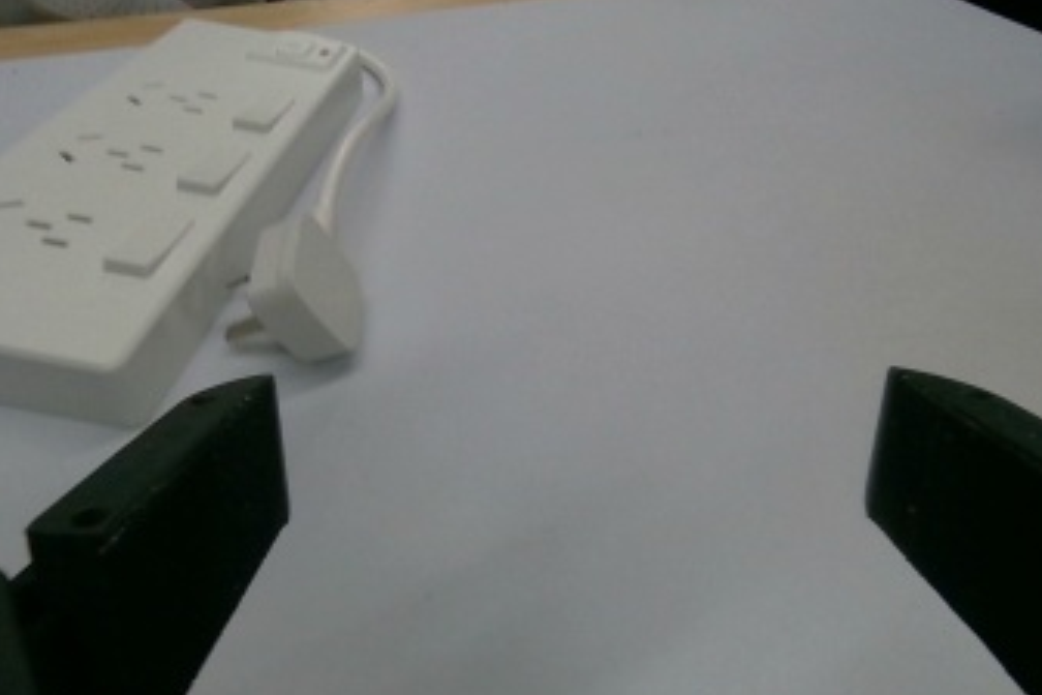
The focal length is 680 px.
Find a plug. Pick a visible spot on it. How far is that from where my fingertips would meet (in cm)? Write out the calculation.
Where the fingertips would meet: at (563, 408), depth ≈ 11.4 cm
Plug: at (305, 305), depth ≈ 18.7 cm
Forward = object depth - fingertip depth = 18.7 - 11.4 = 7.3 cm
Right of the fingertips ≈ -6.5 cm
Down from the fingertips ≈ -2.4 cm
Distance = sqrt(forward^2 + right^2 + down^2) = sqrt(7.3^2 + (-6.5)^2 + (-2.4)^2) = 10.1 cm
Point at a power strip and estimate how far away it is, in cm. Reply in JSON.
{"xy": [38, 302], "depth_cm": 18.4}
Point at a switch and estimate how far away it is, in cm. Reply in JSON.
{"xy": [138, 255], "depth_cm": 19.5}
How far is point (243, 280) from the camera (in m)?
0.232
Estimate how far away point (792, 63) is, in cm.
42.1
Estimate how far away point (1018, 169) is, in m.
0.357
